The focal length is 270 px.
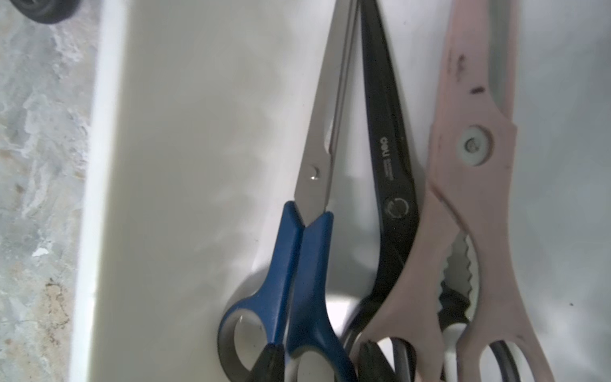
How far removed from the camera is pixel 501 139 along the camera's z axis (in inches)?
3.37

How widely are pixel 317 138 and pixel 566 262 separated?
10.5 centimetres

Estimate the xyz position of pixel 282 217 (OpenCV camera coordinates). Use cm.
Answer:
(-0.9, 1.0, 10.7)

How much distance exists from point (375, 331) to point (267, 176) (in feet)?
0.232

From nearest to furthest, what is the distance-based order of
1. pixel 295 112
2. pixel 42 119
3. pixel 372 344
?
1. pixel 372 344
2. pixel 295 112
3. pixel 42 119

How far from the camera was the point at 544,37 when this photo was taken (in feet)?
0.296

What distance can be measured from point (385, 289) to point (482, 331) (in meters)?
0.035

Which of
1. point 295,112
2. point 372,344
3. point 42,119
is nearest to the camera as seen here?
point 372,344

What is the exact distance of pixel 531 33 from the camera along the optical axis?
3.58 inches

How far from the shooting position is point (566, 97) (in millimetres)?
91

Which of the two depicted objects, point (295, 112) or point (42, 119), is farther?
point (42, 119)

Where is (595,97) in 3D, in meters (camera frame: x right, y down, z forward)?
(0.098, -0.029, 0.089)

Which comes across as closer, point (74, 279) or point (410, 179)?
point (410, 179)

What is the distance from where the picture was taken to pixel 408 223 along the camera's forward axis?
104 mm

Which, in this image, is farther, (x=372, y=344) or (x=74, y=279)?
(x=74, y=279)

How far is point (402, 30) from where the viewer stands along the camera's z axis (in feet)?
0.322

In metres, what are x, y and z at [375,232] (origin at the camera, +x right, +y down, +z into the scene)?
(0.030, 0.017, 0.113)

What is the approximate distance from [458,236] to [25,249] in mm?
218

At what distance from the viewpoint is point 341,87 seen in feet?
0.336

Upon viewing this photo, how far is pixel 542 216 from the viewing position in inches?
3.84

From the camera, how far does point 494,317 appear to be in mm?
89

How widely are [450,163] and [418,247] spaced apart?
0.029m

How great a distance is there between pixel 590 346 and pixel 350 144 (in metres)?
0.121
